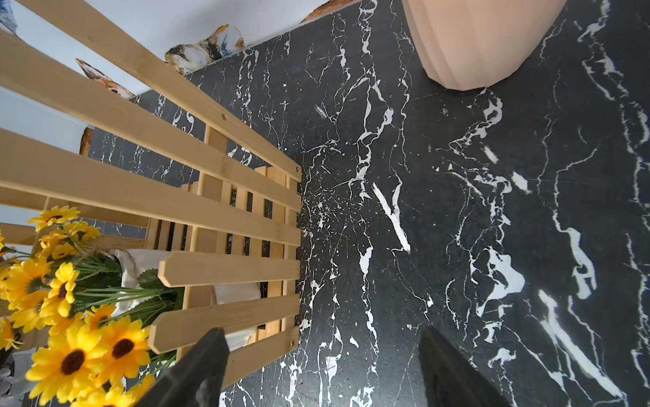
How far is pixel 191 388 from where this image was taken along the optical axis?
8.1 centimetres

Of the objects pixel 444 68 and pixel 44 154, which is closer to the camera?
pixel 44 154

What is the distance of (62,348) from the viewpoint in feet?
0.488

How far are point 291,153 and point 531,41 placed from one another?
271 mm

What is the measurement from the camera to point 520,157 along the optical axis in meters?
0.234

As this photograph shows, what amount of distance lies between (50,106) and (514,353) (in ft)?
1.121

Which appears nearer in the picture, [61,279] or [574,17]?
[61,279]

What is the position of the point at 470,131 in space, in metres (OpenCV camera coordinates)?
(0.152, -0.070, 0.257)

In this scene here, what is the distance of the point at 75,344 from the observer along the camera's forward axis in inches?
5.94

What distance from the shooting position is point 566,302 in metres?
0.201

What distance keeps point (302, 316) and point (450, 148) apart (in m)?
0.241

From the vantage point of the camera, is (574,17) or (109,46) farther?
(574,17)

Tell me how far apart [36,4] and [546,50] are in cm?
38.2

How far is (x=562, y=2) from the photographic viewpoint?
0.586 ft

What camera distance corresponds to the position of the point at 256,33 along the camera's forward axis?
448 millimetres

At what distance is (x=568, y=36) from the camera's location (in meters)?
0.239

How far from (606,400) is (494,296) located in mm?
86

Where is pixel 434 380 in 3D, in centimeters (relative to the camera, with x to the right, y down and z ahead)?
(3.6, 5.4, 8.1)

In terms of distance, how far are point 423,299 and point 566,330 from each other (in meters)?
0.105

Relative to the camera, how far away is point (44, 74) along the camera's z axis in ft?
0.366

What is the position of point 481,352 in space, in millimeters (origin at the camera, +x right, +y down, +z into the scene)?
(136, 120, 216)

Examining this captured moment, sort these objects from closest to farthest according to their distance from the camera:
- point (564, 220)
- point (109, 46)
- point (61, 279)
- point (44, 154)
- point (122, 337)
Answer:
point (44, 154) → point (109, 46) → point (122, 337) → point (61, 279) → point (564, 220)

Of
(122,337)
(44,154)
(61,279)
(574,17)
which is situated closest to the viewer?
(44,154)
